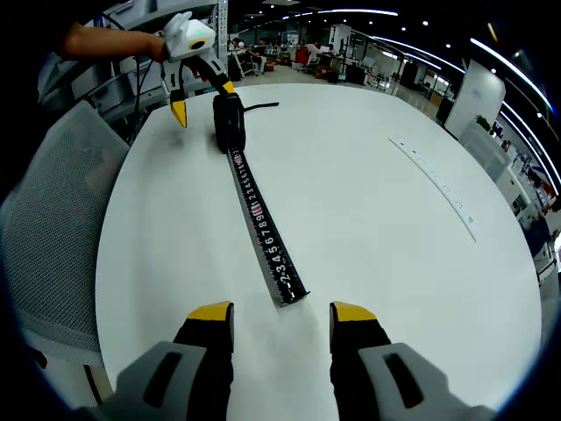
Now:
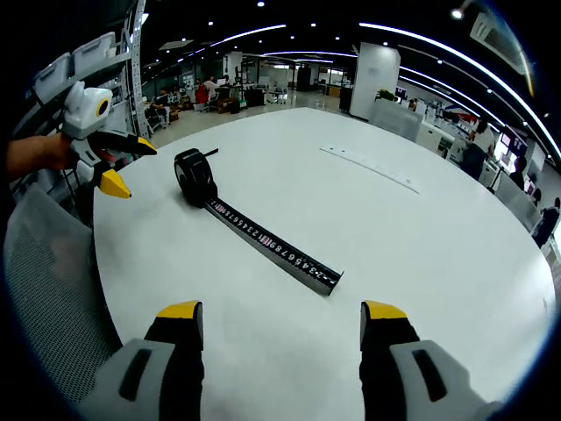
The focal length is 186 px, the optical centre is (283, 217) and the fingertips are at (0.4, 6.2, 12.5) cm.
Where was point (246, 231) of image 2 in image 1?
[246, 191]
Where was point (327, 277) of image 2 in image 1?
[291, 285]
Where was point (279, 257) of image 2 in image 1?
[256, 234]
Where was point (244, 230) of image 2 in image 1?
[244, 189]
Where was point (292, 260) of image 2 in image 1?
[267, 244]
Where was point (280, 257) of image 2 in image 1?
[257, 235]
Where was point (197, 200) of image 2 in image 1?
[223, 145]
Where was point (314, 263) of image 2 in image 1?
[287, 261]
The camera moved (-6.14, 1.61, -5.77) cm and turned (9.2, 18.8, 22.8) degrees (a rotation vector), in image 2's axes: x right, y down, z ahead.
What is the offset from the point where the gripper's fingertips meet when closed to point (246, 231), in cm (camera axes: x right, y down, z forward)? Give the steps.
In image 1: (246, 191)
Lens distortion: small
Without the rotation = (246, 191) rotated by (-9.2, -18.8, -22.8) degrees = (175, 251)
Disparity in x = 175 - 246 = -71 px
Pixels from centre = 175 - 283 = -108 px
Depth = (focal length * move right - pixels from centre * move ahead) / disparity = (186 * (-6.14) - (-108) * (-5.77)) / (-71) = (-1142.04 - 623.16) / (-71) = -1765.2 / (-71) = 24.9 cm
Right of the camera = (x - centre x) * depth / focal length = (246 - 283) * 24.9 / 186 = -5.0 cm
Down from the camera = (y - centre y) * depth / focal length = (231 - 217) * 24.9 / 186 = 1.9 cm
From the fingertips = (right, down, depth) - fingertips = (-5.0, 1.9, 24.9) - (0.4, 6.2, 12.5) = (-5.4, -4.3, 12.4) cm
Would the fingertips close on that exact spot? no
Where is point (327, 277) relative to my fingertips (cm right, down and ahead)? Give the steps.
In image 1: (291, 285)
Lens distortion: small
Without the rotation = (291, 285) rotated by (-9.2, -18.8, -22.8) degrees = (264, 325)
Disparity in x = 264 - 327 = -63 px
Pixels from centre = 264 - 283 = -19 px
Depth = (focal length * move right - pixels from centre * move ahead) / disparity = (186 * (-6.14) - (-19) * (-5.77)) / (-63) = (-1142.04 - 109.63) / (-63) = -1251.67 / (-63) = 19.9 cm
Right of the camera ≈ 4.9 cm
Down from the camera ≈ 6.7 cm
From the fingertips = (right, down, depth) - fingertips = (4.9, 6.7, 19.9) - (0.4, 6.2, 12.5) = (4.5, 0.5, 7.4) cm
Would the fingertips close on that exact spot? no
